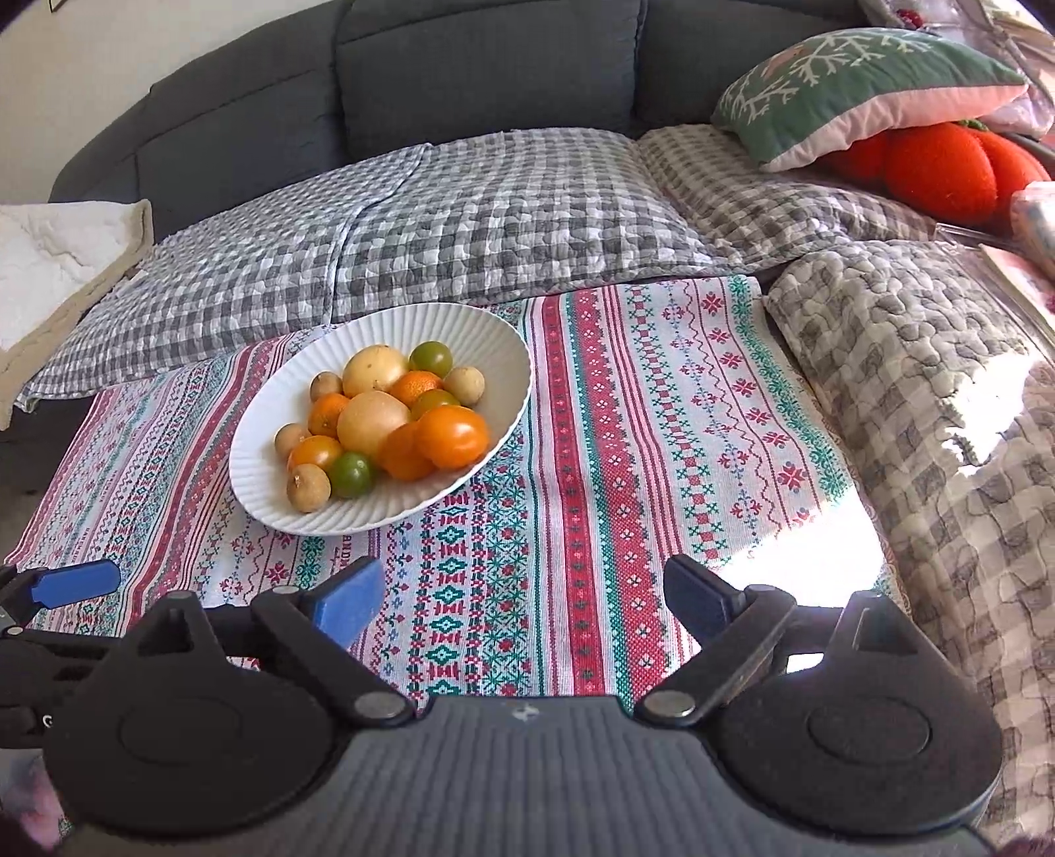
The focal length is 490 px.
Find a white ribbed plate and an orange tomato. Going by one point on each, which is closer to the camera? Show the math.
White ribbed plate: at (478, 337), depth ≈ 34.1 cm
Orange tomato: at (452, 438), depth ≈ 24.0 cm
Compare the depths: 24.0 < 34.1
Closer to the camera: orange tomato
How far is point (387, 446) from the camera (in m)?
0.265
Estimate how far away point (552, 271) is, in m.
0.399
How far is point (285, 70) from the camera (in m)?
0.702
